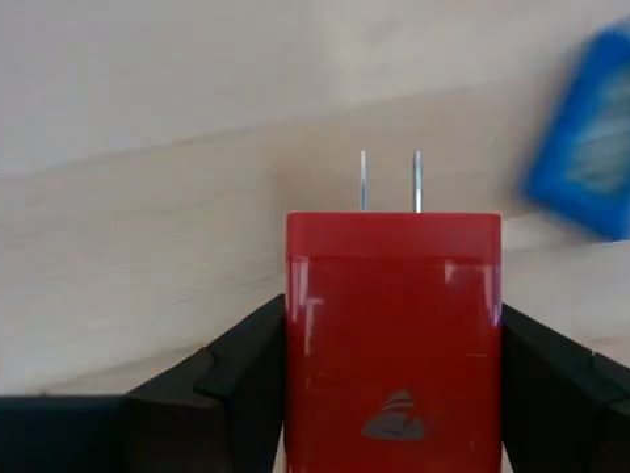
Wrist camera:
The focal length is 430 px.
1. I'd like to know how much farther the spot at pixel (550, 108) is than the red plug-like block at (393, 330) from where the camera is. Write numbers in words.
seven centimetres
2. The spot at pixel (206, 330) is it farther from camera than the spot at pixel (441, 356)?
yes
3. Would you say the spot at pixel (83, 280) sits under 20 centimetres away from the camera?
yes
4. What's the camera depth reading for the spot at pixel (629, 208)? Write numbers in words.
thirteen centimetres
5. The spot at pixel (231, 192) is it farther from camera than the spot at pixel (523, 397)?
yes
6. If you measured straight from the red plug-like block at (393, 330) to the spot at pixel (231, 192) with a ruler, what would you get? Write numbers in words.
eight centimetres
